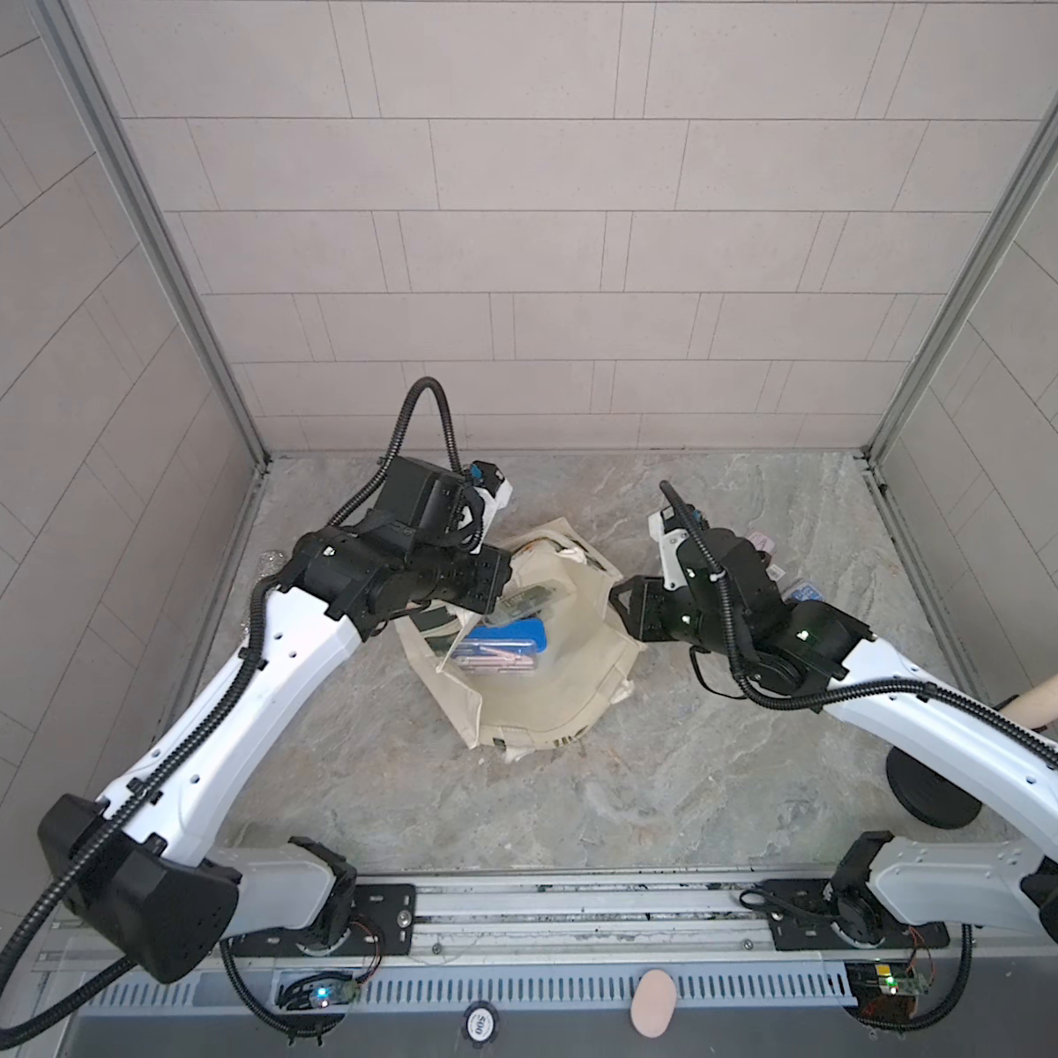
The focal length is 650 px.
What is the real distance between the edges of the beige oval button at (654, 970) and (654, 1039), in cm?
5.7
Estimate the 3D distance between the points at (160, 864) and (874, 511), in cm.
111.7
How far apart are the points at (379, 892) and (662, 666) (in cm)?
46.2
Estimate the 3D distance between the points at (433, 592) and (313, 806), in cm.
41.6
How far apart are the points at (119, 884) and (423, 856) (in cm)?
47.2
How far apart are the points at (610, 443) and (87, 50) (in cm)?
91.2
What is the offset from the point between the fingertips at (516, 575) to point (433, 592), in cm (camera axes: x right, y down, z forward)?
-7.0, 0.2, -13.6
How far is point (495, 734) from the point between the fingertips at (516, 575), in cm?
18.8
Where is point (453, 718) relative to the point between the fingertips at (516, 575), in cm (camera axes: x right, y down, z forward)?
-7.5, 17.2, 3.5
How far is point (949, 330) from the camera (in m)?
1.014
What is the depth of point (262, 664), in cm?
44.1
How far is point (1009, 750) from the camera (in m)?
0.445
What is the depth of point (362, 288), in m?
0.995
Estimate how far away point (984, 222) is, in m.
0.915
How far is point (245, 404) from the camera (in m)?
1.141
